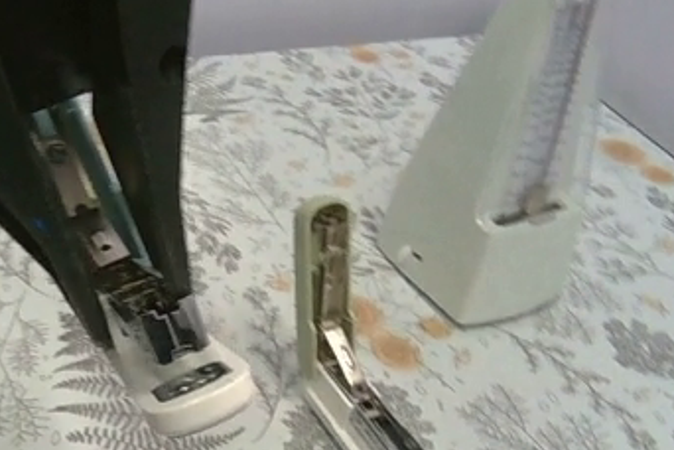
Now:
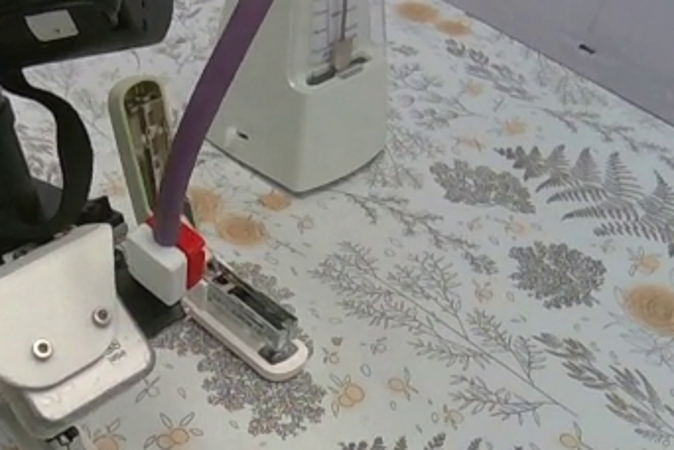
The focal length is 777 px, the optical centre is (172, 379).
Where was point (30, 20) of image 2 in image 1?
moved
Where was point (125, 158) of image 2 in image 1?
[299, 266]
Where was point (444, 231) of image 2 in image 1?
[607, 396]
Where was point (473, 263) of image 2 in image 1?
[632, 437]
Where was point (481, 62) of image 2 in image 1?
out of view
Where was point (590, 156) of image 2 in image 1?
out of view
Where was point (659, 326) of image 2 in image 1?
out of view
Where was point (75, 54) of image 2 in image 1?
moved
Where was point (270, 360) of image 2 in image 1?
out of view
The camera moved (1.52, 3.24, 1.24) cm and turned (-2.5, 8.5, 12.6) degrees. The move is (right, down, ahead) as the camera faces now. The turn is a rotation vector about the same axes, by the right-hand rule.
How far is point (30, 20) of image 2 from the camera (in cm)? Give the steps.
In image 1: it moved, so can't triangulate
Depth: about 21.1 cm
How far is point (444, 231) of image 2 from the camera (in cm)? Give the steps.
In image 1: (607, 396)
Lens distortion: small
With the camera's turn undone = (607, 396) rotated by (2.5, -8.5, -12.6) degrees = (458, 285)
Parallax in y = 285 - 231 = 54 px
Pixels from centre = 285 - 379 = -94 px
Depth = (focal length * move down - pixels from centre * move ahead) / parallax = (777 * 3.24 - (-94) * 1.24) / 54 = (2517.48 - (-116.56)) / 54 = 2634.04 / 54 = 48.8 cm
